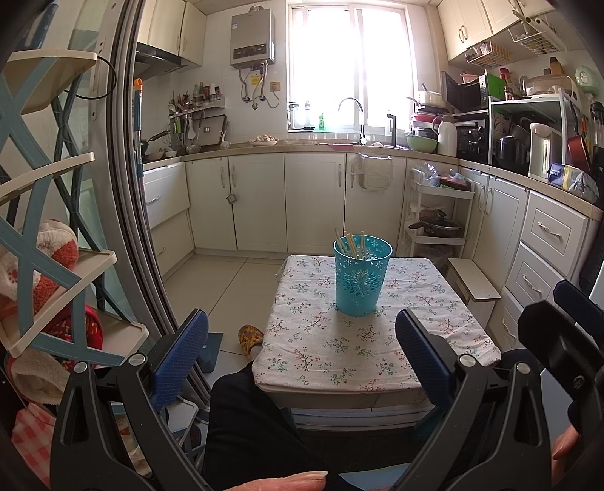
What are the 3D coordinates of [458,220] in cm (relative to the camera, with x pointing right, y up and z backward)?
(96.7, 15.3, -117.6)

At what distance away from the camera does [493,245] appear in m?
0.844

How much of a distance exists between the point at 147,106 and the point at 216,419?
220.3 cm

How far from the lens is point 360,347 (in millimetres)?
423

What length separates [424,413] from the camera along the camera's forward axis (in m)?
0.577

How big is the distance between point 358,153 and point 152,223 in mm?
1244

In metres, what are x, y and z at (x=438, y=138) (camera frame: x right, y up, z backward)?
(0.905, 0.704, -1.211)

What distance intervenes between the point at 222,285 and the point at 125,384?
1.386 meters

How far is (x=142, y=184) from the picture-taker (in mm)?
519

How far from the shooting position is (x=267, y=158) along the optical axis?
1.334 metres

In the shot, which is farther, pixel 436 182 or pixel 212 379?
pixel 436 182

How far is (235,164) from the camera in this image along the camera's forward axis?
4.476 ft

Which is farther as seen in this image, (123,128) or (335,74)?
(335,74)

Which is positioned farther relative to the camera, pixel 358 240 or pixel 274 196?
pixel 274 196

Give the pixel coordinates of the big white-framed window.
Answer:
(353, 64)

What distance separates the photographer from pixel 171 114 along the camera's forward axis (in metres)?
1.576

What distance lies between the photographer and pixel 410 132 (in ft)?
5.232

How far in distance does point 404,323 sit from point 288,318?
1.429 feet
